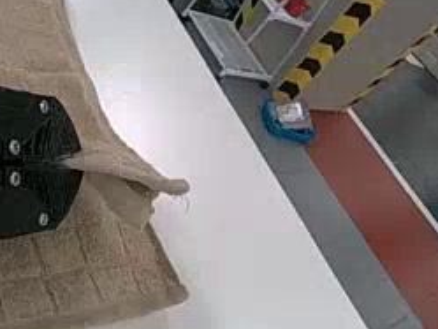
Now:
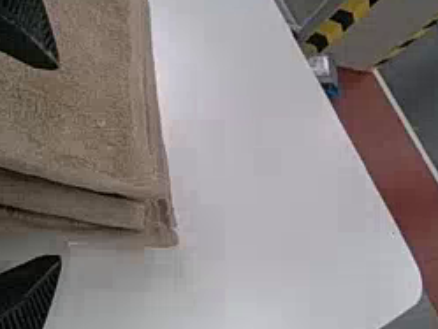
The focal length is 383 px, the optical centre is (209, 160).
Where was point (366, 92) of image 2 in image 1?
[343, 132]
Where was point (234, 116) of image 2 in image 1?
[169, 225]
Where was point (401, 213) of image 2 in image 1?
[392, 252]
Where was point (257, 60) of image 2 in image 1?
[197, 153]
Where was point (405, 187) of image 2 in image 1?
[392, 224]
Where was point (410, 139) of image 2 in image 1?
[392, 174]
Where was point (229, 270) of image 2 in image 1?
out of view
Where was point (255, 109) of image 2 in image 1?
[194, 211]
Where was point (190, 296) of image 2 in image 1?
out of view
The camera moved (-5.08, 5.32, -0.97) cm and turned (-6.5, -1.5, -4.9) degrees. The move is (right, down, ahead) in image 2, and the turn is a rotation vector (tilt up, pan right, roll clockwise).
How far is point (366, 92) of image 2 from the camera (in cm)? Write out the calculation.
In image 1: (343, 132)
Lens distortion: small
Without the rotation = (343, 132) rotated by (6.5, 1.5, 4.9) degrees = (360, 100)
Parallax in y = 100 - 92 = 8 px, too small to triangulate
Estimated depth ≈ 261.3 cm
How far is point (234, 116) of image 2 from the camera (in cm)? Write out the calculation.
In image 1: (169, 225)
Lens distortion: small
Without the rotation = (169, 225) rotated by (6.5, 1.5, 4.9) degrees = (176, 178)
Parallax in y = 178 - 116 = 62 px
Pixels from centre = 178 - 160 = 18 px
Depth = (focal length · move down - pixels from centre · move ahead) / parallax = (383 · 5.32 - 18 · (-0.97)) / 62 = (2037.56 - (-17.46)) / 62 = 2055.02 / 62 = 33.1 cm
